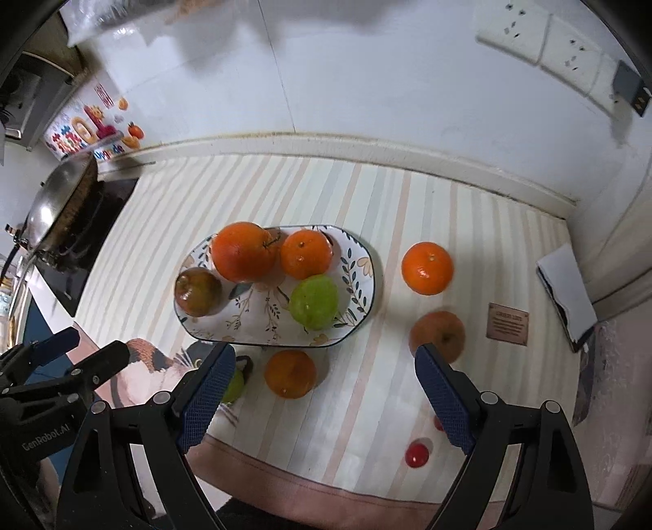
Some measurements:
1. Suppose something hits the brown card at (505, 323) on the side next to the green apple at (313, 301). Does the brown card at (505, 323) move left or right in the image?
Options: left | right
right
2. Is the tangerine at (426, 267)'s pixel column index in the image higher than the green apple's?
Options: no | yes
yes
